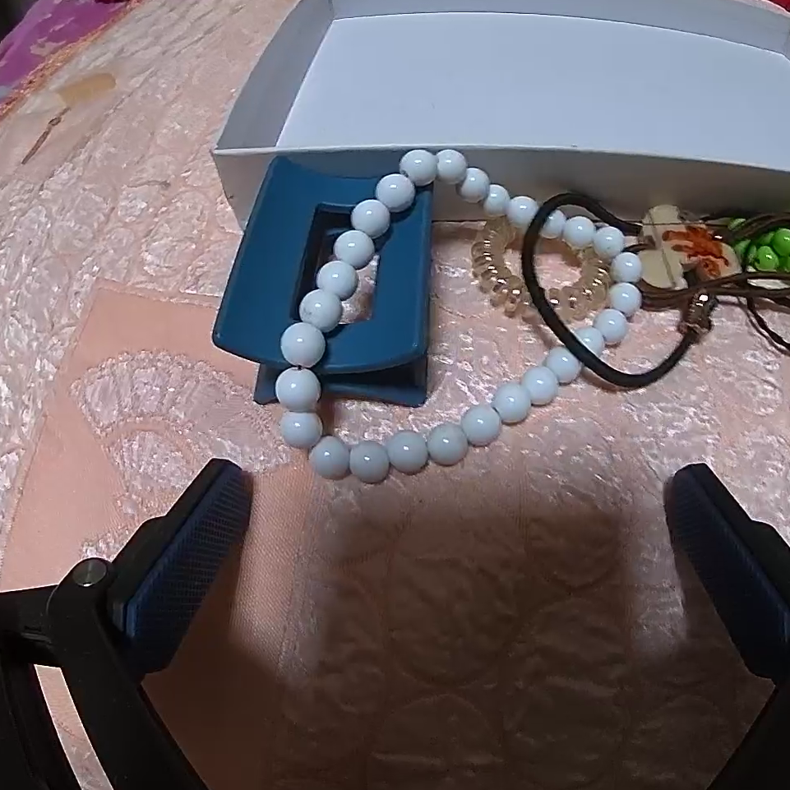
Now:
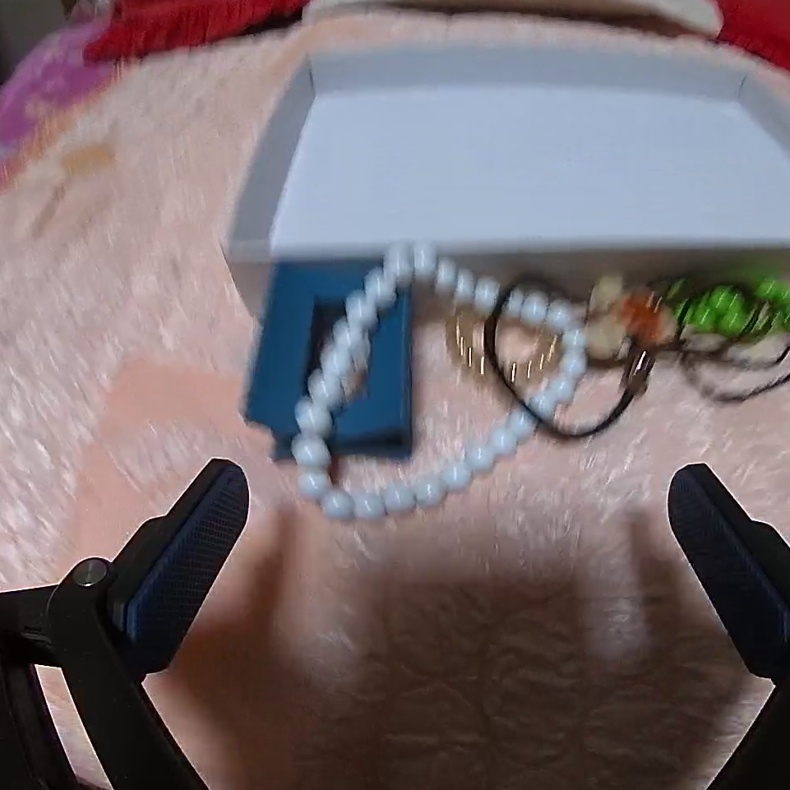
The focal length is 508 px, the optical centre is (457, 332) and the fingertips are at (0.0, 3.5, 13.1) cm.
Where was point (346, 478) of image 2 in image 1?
[342, 423]
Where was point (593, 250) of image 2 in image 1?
[645, 171]
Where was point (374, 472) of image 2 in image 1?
[378, 416]
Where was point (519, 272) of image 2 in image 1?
[561, 192]
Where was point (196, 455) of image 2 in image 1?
[168, 400]
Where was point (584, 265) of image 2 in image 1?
[634, 188]
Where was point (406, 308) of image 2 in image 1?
[426, 215]
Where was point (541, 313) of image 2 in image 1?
[587, 236]
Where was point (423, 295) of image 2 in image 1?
[447, 203]
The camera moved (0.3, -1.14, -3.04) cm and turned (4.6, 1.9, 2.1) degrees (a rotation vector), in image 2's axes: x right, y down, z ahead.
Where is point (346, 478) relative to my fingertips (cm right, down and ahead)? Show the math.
In image 1: (342, 423)
Lens distortion: too large to triangulate
Estimated depth ≈ 15.0 cm
Right of the camera ≈ -3.4 cm
Down from the camera ≈ 4.5 cm
Offset = (right, down, depth) - fingertips = (-3.4, 4.5, 15.0) - (0.0, 3.5, 13.1) = (-3.4, 1.0, 1.9) cm
Would the fingertips close on that exact spot? no
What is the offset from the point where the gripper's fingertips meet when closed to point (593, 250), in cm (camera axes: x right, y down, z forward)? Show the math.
In image 1: (645, 171)
Lens distortion: too large to triangulate
Estimated depth ≈ 17.9 cm
Right of the camera ≈ 5.0 cm
Down from the camera ≈ -3.0 cm
Offset = (right, down, depth) - fingertips = (5.0, -3.0, 17.9) - (0.0, 3.5, 13.1) = (5.0, -6.5, 4.8) cm
Would the fingertips close on that exact spot? no
